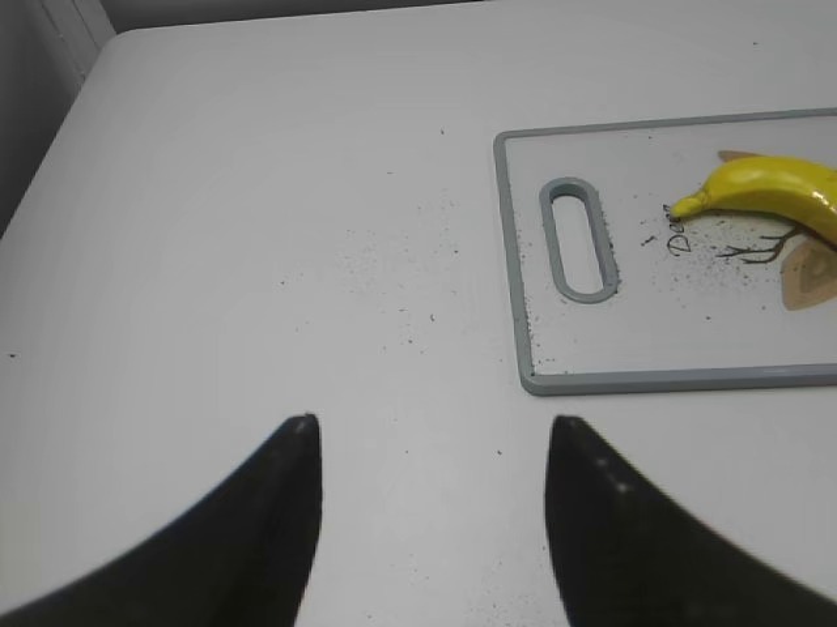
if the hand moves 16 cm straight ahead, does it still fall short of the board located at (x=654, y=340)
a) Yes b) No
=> a)
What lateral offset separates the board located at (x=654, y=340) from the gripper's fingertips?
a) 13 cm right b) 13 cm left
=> a)
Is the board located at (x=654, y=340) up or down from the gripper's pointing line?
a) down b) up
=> a)
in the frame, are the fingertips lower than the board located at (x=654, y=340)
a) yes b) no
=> a)
